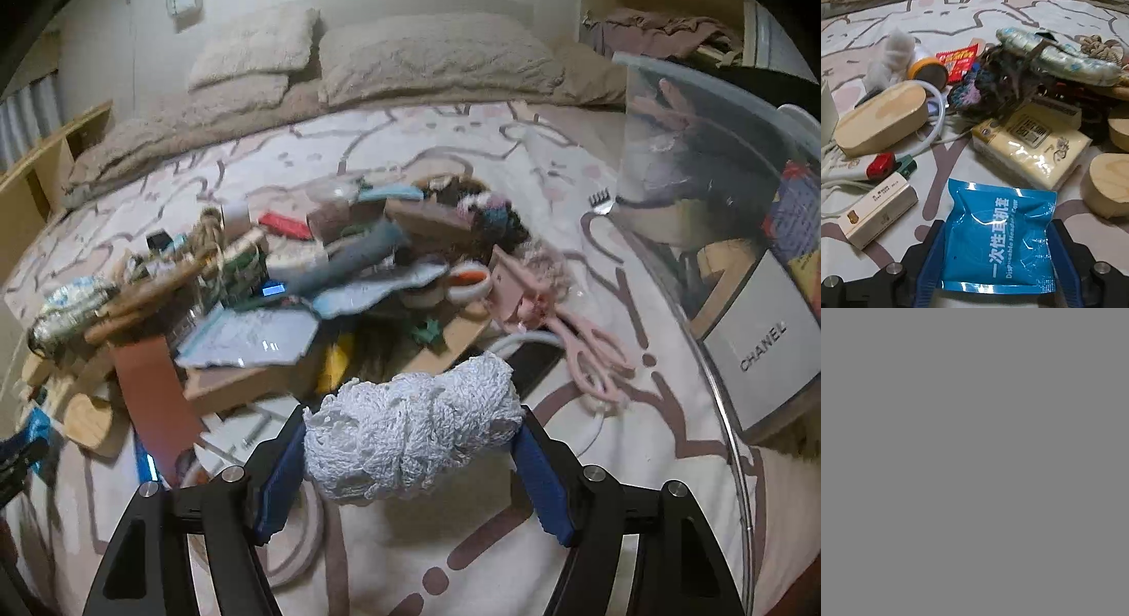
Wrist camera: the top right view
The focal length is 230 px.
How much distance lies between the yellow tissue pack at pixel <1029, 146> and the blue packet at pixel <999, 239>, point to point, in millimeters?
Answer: 68
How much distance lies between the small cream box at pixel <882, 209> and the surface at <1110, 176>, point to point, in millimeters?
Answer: 154
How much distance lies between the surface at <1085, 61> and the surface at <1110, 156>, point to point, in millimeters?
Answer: 72
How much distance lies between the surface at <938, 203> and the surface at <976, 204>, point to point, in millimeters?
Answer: 44
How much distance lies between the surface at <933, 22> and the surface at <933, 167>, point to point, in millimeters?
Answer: 378
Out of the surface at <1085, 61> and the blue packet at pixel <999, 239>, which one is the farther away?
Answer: surface at <1085, 61>
